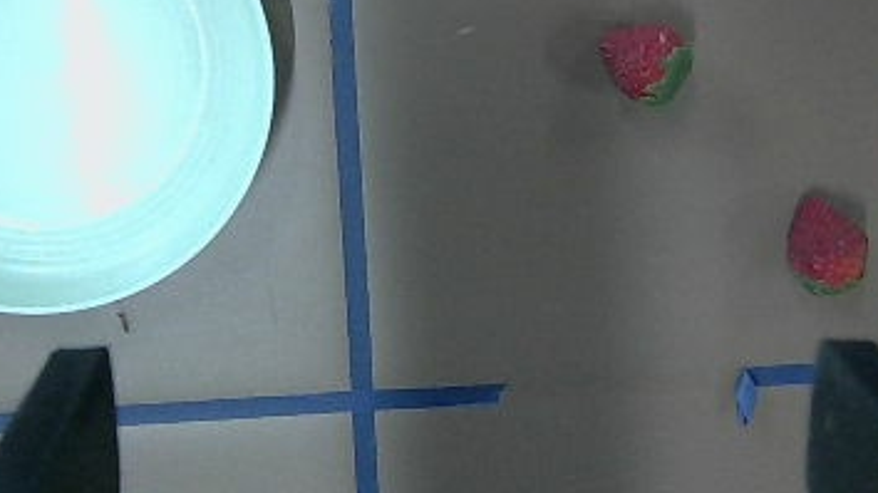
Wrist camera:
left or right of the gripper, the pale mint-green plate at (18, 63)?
Left.
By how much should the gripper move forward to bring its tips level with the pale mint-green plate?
311 millimetres.
